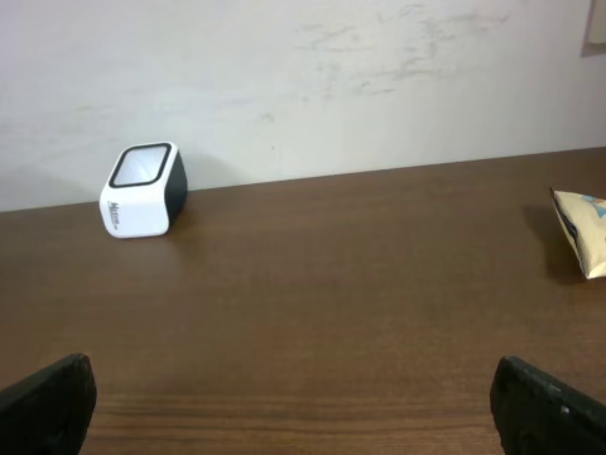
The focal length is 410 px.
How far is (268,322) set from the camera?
14.15 inches

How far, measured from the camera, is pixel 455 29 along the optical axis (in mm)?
517

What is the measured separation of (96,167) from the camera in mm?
636

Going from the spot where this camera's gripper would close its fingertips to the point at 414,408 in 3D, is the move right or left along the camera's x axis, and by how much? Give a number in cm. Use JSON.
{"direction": "right", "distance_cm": 7.6}

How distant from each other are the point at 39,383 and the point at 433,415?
25.0cm

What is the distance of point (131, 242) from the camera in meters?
0.52

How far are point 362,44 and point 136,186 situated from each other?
0.34 metres

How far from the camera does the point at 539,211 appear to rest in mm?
455

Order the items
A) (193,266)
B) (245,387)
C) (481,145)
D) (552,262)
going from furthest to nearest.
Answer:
(481,145) → (193,266) → (552,262) → (245,387)

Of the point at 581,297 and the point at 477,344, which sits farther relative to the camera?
the point at 581,297

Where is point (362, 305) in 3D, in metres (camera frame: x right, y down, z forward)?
(0.052, 0.068, 0.363)

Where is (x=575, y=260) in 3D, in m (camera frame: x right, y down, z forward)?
(0.246, 0.030, 0.376)

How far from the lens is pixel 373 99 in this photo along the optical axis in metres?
0.56

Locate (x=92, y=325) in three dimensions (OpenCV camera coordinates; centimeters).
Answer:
(-20.3, 9.5, 38.8)

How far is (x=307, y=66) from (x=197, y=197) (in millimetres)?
248

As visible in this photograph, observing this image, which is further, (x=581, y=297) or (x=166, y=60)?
(x=166, y=60)

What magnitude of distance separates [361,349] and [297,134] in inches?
14.26

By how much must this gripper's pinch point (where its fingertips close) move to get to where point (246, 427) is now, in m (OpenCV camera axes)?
(-0.035, 0.100, 0.179)

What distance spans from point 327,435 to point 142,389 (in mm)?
150

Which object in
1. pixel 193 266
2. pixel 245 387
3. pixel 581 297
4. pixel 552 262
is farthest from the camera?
pixel 193 266

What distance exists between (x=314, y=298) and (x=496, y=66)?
15.69 inches

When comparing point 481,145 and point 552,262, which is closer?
point 552,262

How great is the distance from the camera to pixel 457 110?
56.8 centimetres

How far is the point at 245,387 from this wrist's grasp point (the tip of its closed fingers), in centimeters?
22.8

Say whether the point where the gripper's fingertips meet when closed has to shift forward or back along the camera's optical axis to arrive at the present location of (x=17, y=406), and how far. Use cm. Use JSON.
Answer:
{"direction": "back", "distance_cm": 2.7}

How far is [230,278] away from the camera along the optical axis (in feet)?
1.40

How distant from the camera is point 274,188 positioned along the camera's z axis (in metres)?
0.61
